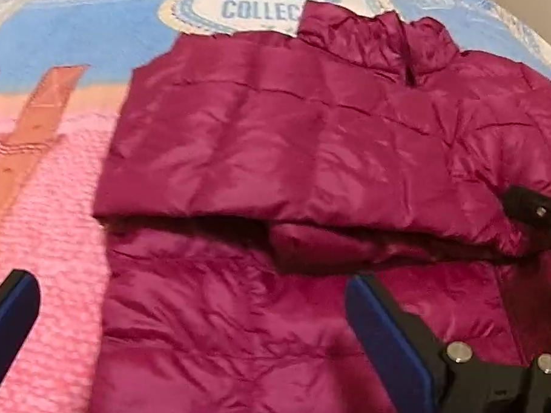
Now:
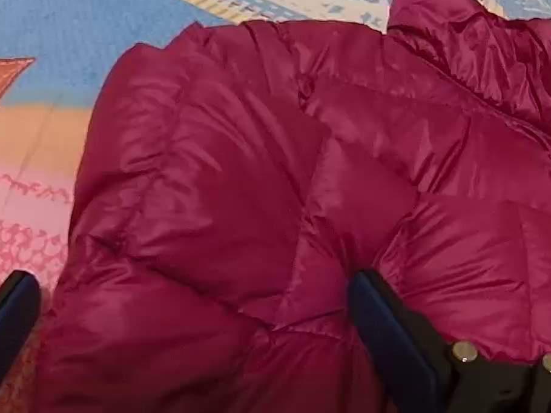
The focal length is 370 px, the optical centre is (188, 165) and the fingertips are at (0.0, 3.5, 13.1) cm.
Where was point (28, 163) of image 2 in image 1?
[105, 107]
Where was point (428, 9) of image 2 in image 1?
[317, 19]
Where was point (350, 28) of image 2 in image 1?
[267, 34]
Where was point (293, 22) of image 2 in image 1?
[233, 33]
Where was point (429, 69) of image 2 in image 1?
[316, 51]
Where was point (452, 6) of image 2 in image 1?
[331, 16]
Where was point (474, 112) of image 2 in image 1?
[340, 67]
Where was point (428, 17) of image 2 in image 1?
[317, 24]
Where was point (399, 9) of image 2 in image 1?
[302, 21]
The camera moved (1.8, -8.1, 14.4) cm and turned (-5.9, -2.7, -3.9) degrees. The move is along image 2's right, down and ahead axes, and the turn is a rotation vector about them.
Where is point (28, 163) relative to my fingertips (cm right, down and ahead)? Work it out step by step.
Same point in image 1: (105, 107)
Lens distortion: small
Without the rotation = (105, 107) rotated by (5.9, 2.7, 3.9) degrees = (127, 63)
Parallax in y = 63 - 163 = -100 px
Pixels from centre = 63 - 165 = -102 px
Depth = (focal length × move down - pixels from centre × move ahead) / parallax = (370 × (-8.1) - (-102) × 14.4) / (-100) = (-2997 - (-1468.8)) / (-100) = -1528.2 / (-100) = 15.3 cm
Right of the camera ≈ -7.1 cm
Down from the camera ≈ -0.1 cm
Offset = (right, down, depth) - fingertips = (-7.1, -0.1, 15.3) - (0.0, 3.5, 13.1) = (-7.1, -3.6, 2.2) cm
If I closed now, would that point be between the fingertips? no
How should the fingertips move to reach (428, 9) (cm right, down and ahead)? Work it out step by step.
Same point in image 1: (317, 19)
Lens distortion: too large to triangulate
Depth ≈ 16.2 cm
Right of the camera ≈ 13.5 cm
Down from the camera ≈ -8.8 cm
Offset = (right, down, depth) - fingertips = (13.5, -8.8, 16.2) - (0.0, 3.5, 13.1) = (13.5, -12.3, 3.1) cm
If I closed now, would that point be between the fingertips? no
